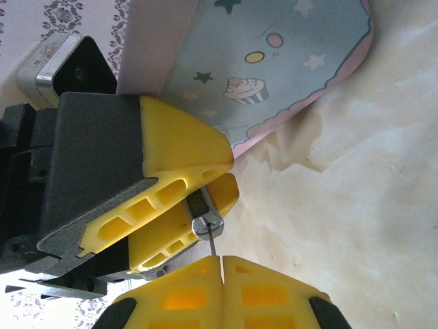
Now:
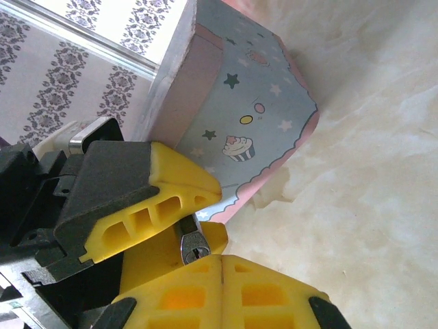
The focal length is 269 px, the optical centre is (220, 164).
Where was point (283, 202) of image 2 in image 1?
[309, 169]
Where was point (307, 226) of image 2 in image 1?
[342, 217]
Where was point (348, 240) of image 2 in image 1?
[412, 265]
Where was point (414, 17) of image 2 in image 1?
out of view
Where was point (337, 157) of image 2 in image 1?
[412, 107]
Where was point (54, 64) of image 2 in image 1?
out of view
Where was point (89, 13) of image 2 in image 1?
out of view
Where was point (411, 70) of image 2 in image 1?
out of view
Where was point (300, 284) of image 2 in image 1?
on the gripper
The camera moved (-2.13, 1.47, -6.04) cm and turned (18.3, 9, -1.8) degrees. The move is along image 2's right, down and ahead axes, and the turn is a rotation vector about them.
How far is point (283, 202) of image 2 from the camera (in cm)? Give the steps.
Same point in image 1: (309, 169)
Lens distortion: small
Corrected for the turn = (309, 169) rotated by (-18.3, -9, 1.8) degrees = (266, 259)
Shift in y = 259 - 202 = 57 px
Pixels from centre = 259 - 164 = 95 px
Depth = (focal length * move down - pixels from centre * move ahead) / shift = (269 * 1.47 - 95 * (-6.04)) / 57 = (395.43 - (-573.8)) / 57 = 969.23 / 57 = 17.0 cm
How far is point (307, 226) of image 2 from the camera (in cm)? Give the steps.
Same point in image 1: (342, 217)
Lens distortion: small
Corrected for the turn = (342, 217) rotated by (-18.3, -9, 1.8) degrees = (302, 313)
Shift in y = 313 - 226 = 87 px
Pixels from centre = 313 - 164 = 149 px
Depth = (focal length * move down - pixels from centre * move ahead) / shift = (269 * 1.47 - 149 * (-6.04)) / 87 = (395.43 - (-899.96)) / 87 = 1295.39 / 87 = 14.9 cm
